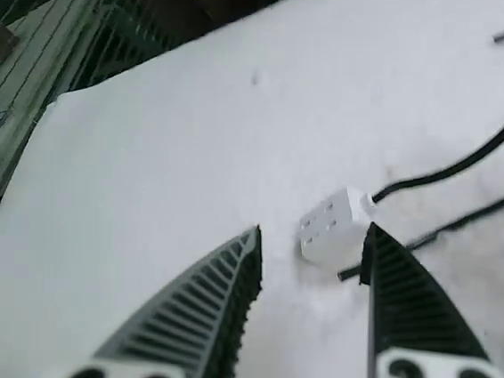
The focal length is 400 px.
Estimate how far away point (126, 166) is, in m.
0.41
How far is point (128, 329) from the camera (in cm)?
8.5
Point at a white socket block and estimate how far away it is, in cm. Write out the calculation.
Pixel: (331, 231)
Opposite edges: (322, 266), (345, 188)
Span in pixels = sqrt((345 - 322)^2 + (266 - 188)^2) = 81 px
Physical span: about 5.0 cm
Depth = focal length * physical span / span in pixels = 400 * 5.0 / 81 = 24.7 cm
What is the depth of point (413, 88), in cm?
30.2
